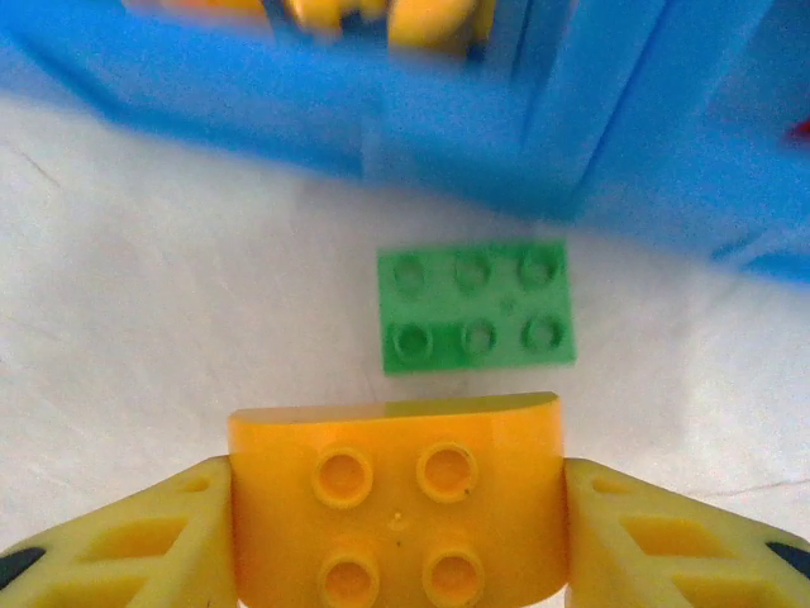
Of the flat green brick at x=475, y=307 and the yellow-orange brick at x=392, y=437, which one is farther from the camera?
The more distant is the flat green brick.
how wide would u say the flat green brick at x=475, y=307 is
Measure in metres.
0.032 metres wide.
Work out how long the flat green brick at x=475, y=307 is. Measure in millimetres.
My estimate is 49 millimetres.
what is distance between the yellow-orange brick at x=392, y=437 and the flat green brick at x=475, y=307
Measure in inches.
Roughly 2.3 inches in a straight line.
